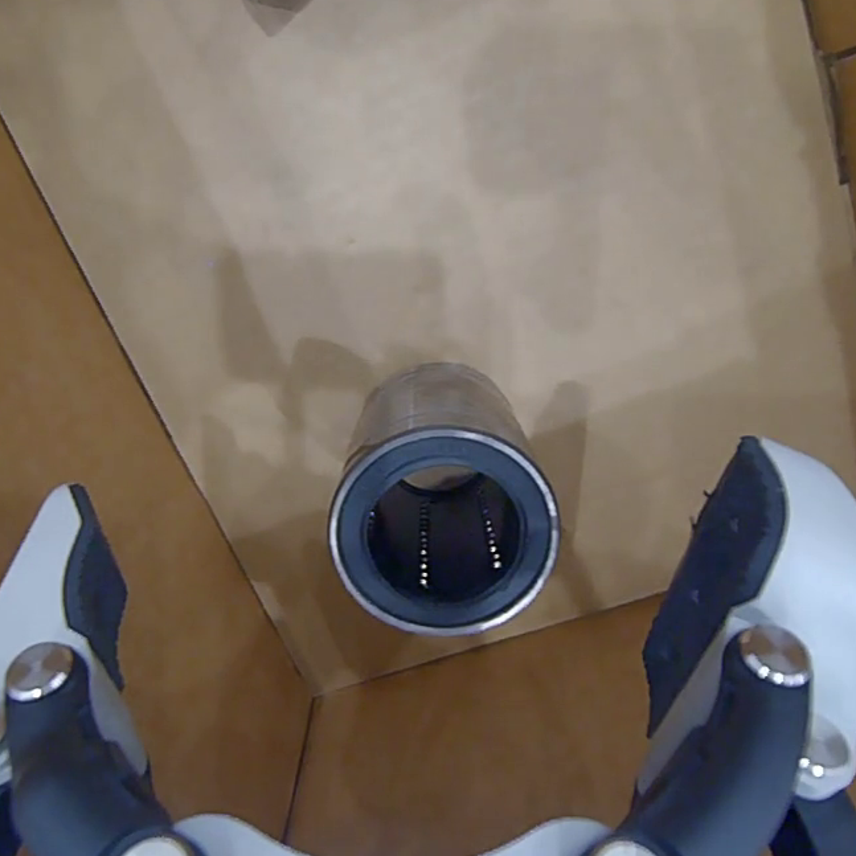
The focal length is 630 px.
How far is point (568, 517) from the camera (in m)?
0.209
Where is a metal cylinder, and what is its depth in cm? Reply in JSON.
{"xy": [443, 519], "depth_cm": 17.6}
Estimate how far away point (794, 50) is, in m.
0.163
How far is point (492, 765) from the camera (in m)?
0.184
